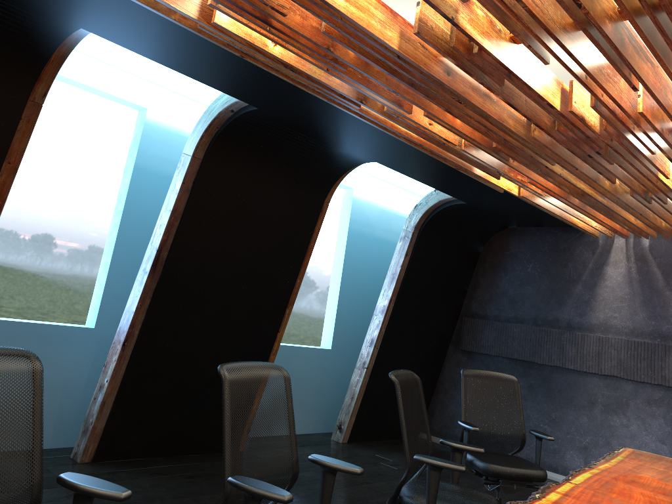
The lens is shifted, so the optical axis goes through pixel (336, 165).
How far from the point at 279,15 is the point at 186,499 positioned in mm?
3699

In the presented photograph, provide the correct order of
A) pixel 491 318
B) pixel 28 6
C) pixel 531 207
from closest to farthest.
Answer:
pixel 28 6
pixel 531 207
pixel 491 318

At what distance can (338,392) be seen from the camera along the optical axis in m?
7.78

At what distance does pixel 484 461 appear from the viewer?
453 centimetres

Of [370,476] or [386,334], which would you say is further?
[386,334]

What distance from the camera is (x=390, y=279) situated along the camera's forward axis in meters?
7.29

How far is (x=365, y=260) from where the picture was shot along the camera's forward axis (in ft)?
27.4

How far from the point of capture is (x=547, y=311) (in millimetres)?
7483

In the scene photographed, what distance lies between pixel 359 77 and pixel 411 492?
2493 mm

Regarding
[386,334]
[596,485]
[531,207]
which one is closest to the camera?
[596,485]

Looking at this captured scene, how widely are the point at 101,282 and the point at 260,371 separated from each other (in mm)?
3349

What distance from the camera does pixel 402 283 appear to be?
7.27m

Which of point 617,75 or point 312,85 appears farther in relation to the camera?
point 312,85

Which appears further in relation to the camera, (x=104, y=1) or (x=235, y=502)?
(x=104, y=1)

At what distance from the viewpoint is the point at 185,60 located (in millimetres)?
3952

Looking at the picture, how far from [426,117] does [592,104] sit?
1.06m

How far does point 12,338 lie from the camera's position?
16.2 ft

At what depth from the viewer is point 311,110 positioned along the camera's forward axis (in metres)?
4.56

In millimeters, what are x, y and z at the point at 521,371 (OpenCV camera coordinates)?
(2415, 2684, 7496)

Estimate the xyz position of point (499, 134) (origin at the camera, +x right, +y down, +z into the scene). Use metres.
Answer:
(1.18, -0.22, 4.14)

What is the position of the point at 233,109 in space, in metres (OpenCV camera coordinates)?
(-0.87, -0.47, 4.88)

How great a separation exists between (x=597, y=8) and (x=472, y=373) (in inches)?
144

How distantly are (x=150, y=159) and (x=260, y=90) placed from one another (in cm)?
224
